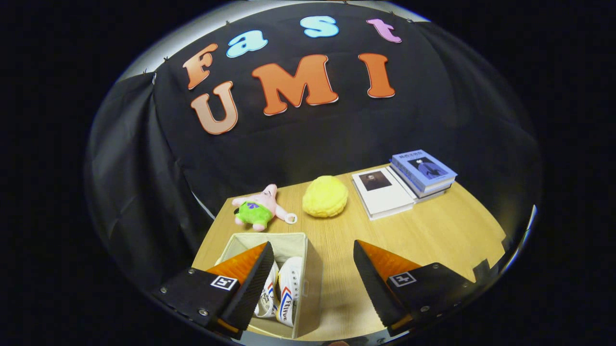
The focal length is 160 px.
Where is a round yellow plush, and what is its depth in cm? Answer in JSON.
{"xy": [325, 196], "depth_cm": 49.2}
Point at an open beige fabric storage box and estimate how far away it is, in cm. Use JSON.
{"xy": [308, 259], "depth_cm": 24.5}
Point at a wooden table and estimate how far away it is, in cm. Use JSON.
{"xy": [433, 230], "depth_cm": 35.0}
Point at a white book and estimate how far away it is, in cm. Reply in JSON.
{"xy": [382, 192], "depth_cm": 52.9}
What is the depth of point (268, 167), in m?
0.825
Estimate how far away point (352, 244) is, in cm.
40.7
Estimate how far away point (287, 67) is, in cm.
54.5
